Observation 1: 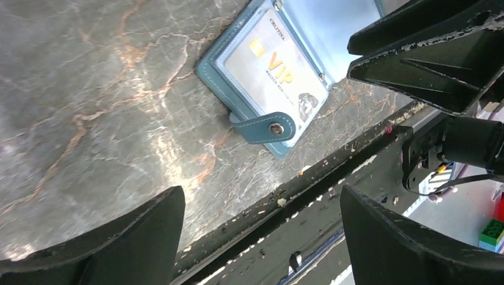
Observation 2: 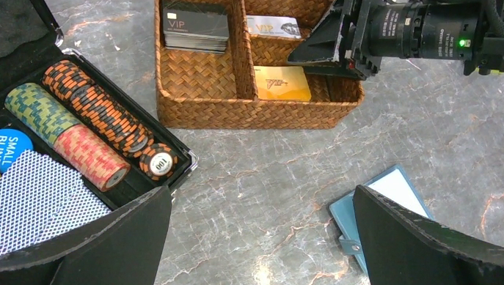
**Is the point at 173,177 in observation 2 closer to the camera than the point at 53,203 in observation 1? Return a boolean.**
False

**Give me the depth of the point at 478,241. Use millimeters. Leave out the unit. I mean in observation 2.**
81

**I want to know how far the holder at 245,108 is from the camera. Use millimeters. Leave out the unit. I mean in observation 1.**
229

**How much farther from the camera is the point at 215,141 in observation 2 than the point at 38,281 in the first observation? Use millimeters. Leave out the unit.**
368

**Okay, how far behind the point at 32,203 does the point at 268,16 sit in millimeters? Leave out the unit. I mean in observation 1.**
51

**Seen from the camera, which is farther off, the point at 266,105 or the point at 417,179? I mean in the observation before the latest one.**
point at 417,179

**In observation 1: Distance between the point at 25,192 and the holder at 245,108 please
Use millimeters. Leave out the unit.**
137

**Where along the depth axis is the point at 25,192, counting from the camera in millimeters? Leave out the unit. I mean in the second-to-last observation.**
167

